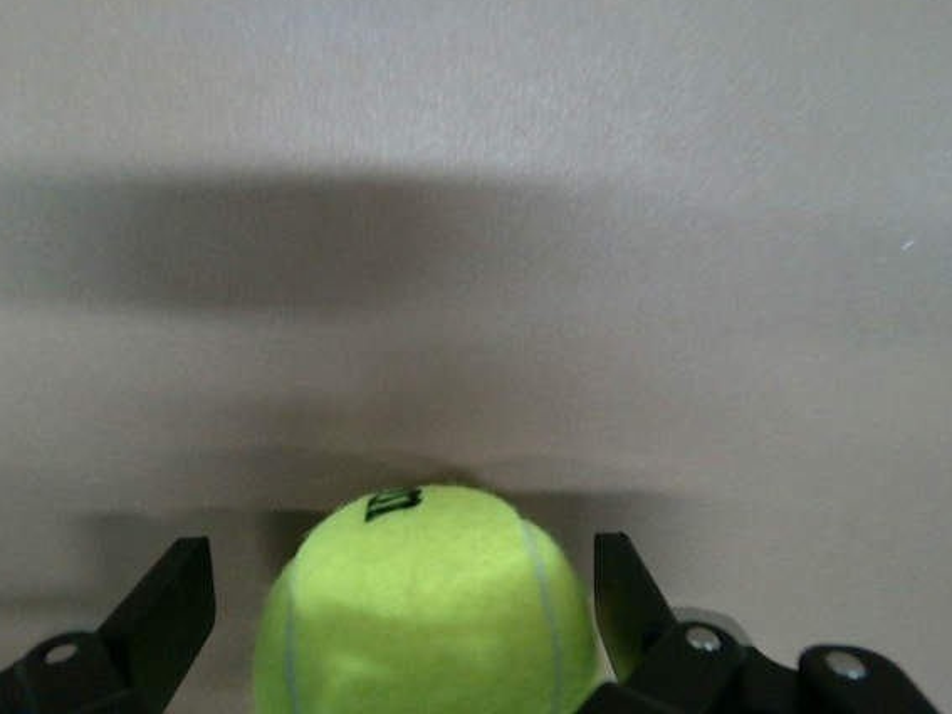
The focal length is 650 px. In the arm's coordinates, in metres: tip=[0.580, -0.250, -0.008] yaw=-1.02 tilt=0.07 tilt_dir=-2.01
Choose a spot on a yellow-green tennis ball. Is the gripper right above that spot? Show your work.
Yellow-green tennis ball: at (427, 600)
Going straight down, the gripper lands at: (404, 550)
Offset right in the picture ≈ 0.005 m
Offset up in the picture ≈ 0.012 m (measured parallel to the ground, though from here the point appears below the landing spot)
Picture right, in the arm's axes = (cos(yaw), sin(yaw)) = (cos(-1.02), sin(-1.02)) = (0.523, -0.852)
Picture up, in the arm's axes = (-sin(yaw), cos(yaw)) = (0.852, 0.523)
Move = offset right × picture right + offset up × picture up = 0.005 × (0.523, -0.852) + 0.012 × (0.852, 0.523) = (0.013, 0.002) m
Target = tip + move = (0.580, -0.250) + (0.013, 0.002) = (0.593, -0.248) m
Length of the move = √(0.013² + 0.002²) = 0.013 m
Lined up (within 0.02 m)? 0.013 < 0.02, so yes
